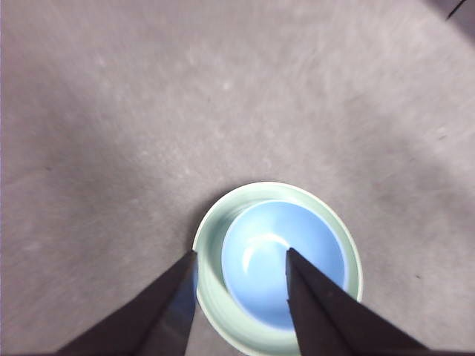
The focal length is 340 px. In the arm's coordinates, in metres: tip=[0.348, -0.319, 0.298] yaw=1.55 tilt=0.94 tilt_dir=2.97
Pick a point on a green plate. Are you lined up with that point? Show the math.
Green plate: pixel (211, 245)
Where the gripper would land if lowered straight down: (190, 346)
Error right in the image ~ 0.015 m
Error up in the image ~ 0.102 m
Image right, in the arm's axes = (cos(yaw), sin(yaw)) = (cos(1.55), sin(1.55)) = (0.021, 1.000)
Image up, in the arm's axes = (-sin(yaw), cos(yaw)) = (-1.000, 0.021)
Move = error right * image right + error up * image up = 0.015 * (0.021, 1.000) + 0.102 * (-1.000, 0.021) = (-0.102, 0.017) m
New position = tip + move = (0.348, -0.319) + (-0.102, 0.017) = (0.246, -0.302) m
Length of the move = sqrt((-0.102)**2 + 0.017**2) = 0.103 m
Lined up (within 0.02 m)? 0.103 >= 0.02, so no
